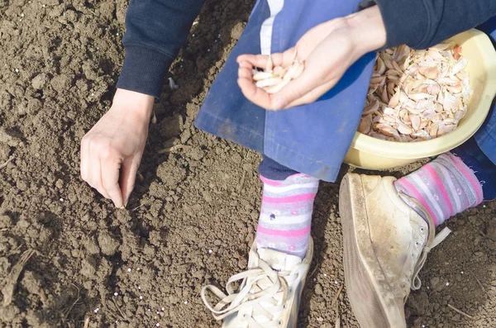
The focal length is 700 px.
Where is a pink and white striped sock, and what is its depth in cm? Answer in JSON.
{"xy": [442, 187], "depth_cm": 94.0}
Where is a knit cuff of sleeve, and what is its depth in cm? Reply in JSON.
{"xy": [144, 70], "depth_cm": 87.0}
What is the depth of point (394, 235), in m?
0.906
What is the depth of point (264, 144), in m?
0.831
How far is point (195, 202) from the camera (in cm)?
96.1
